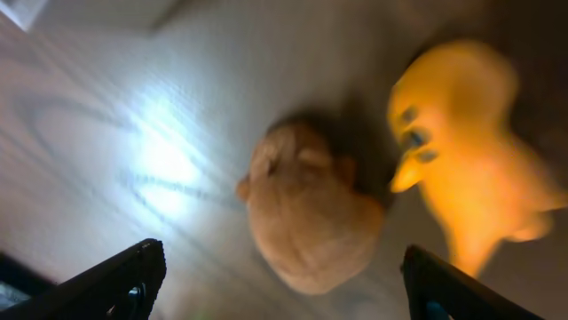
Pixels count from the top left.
To bring the yellow toy near x=490, y=191 within the gripper's grasp, should the gripper travel toward the camera image's right side?
Answer: yes
If this photo were mirrored side-to-side, on which side of centre would the yellow toy near x=490, y=191 be: left or right?
Answer: left
